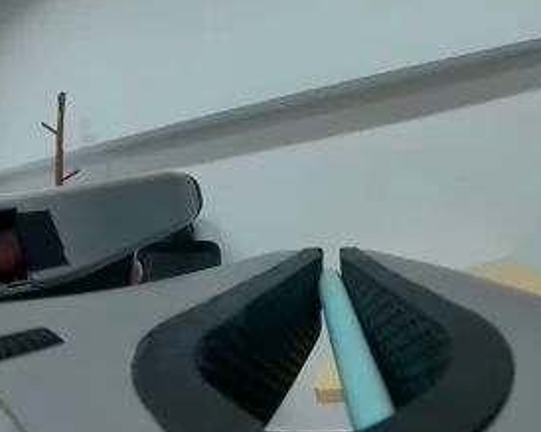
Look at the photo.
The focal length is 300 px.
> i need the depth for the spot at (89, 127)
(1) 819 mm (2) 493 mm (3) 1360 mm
(3) 1360 mm
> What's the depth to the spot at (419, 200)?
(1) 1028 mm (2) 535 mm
(1) 1028 mm
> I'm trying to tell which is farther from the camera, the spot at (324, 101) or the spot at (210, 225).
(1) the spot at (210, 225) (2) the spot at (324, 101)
(1) the spot at (210, 225)
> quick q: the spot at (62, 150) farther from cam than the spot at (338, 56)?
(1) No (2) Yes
(2) Yes
